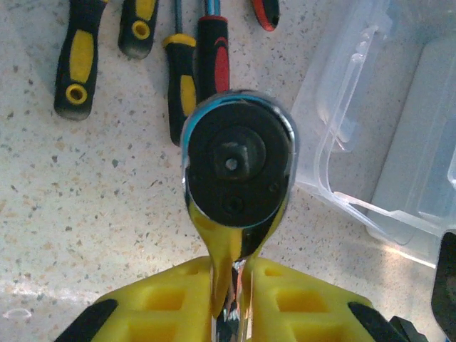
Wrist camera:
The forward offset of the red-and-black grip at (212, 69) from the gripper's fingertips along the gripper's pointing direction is 3.9 inches.
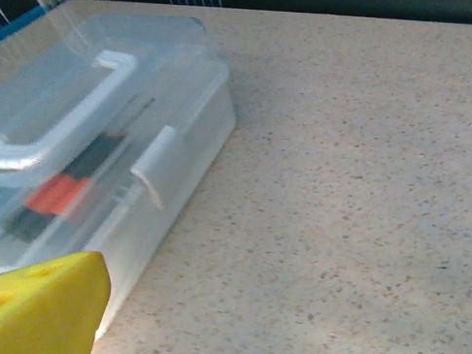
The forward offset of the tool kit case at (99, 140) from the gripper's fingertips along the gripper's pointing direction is 7.0 inches.
